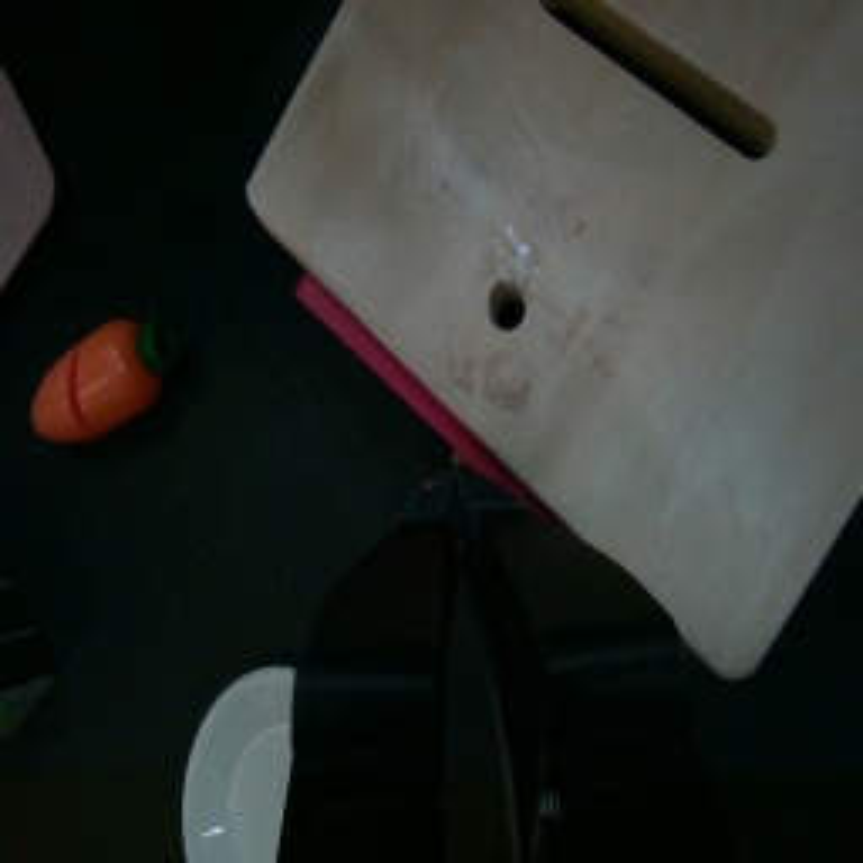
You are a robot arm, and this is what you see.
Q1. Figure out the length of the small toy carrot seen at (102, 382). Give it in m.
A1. around 0.077 metres

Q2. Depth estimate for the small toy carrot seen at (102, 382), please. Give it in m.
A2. around 0.248 metres

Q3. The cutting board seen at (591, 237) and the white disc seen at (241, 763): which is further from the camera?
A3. the white disc

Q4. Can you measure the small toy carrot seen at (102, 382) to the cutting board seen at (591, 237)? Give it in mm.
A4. around 231 millimetres

